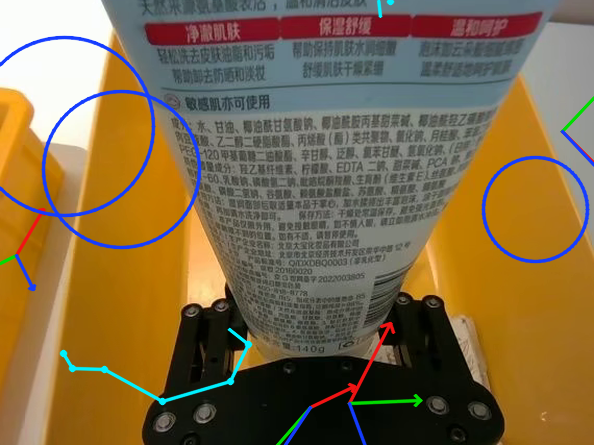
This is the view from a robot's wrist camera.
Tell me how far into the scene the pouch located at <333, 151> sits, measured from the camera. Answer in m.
It's roughly 0.075 metres from the lens.

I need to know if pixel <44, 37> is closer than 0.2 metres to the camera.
nope

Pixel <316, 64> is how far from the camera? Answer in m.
The depth is 0.063 metres.

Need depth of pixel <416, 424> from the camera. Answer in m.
Depth: 0.104 metres.

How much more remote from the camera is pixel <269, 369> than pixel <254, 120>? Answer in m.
Pixel <269, 369> sits 0.050 metres further back.

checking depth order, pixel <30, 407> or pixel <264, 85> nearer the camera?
It looks like pixel <264, 85> is nearer.

